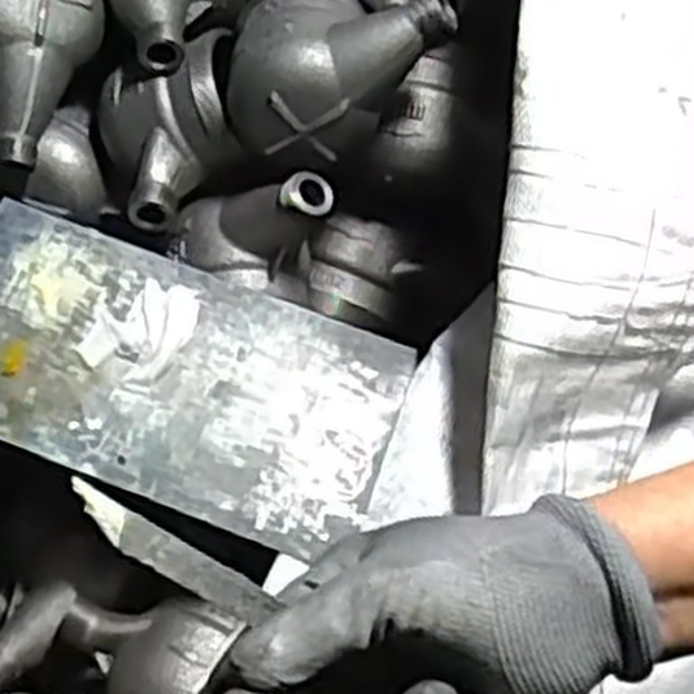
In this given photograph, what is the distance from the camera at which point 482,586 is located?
0.37m

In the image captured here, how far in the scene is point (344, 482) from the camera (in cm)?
57.1

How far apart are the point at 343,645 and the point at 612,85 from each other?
0.28 meters

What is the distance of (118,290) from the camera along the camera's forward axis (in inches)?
23.37

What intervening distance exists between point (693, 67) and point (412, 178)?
0.17 m

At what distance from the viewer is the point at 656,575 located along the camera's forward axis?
0.38 metres

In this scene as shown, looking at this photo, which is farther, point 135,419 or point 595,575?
point 135,419

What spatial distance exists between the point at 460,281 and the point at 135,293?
0.20 metres

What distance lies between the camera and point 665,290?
523 mm

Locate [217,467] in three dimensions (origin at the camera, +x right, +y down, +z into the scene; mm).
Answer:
(-64, 57, 568)

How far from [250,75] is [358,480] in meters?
0.21

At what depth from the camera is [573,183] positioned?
0.51 metres

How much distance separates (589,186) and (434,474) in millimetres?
166

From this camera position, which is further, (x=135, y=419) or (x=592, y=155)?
(x=135, y=419)

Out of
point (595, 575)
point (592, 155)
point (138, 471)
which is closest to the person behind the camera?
point (595, 575)

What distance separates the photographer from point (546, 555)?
377 mm

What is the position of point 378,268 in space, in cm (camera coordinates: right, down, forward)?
(1.9, -4.8, 67.6)

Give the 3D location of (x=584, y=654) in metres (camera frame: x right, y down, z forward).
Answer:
(0.076, 0.097, 0.381)

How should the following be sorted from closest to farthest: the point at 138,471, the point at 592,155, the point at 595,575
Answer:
the point at 595,575 → the point at 592,155 → the point at 138,471

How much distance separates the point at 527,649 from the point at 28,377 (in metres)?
0.31

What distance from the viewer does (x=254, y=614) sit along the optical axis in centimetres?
38.3

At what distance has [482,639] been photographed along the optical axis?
36.6cm
